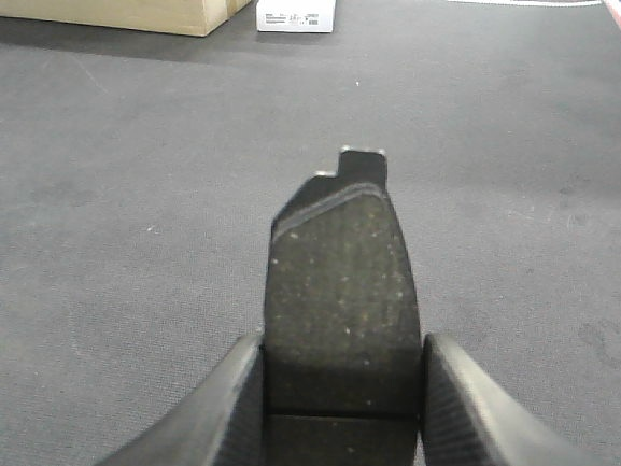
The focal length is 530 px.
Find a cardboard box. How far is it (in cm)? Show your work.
Location: (276, 15)
Opposite edges: (256, 16), (334, 16)
Apparent size = 334 - 256 = 78 px
True size ≈ 13.7 cm
Distance from the camera = focal length · true size / apparent size = 530 · 13.7 / 78 = 93.1 cm
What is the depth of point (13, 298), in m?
0.458
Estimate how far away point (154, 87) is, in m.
0.782
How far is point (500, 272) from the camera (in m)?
0.483
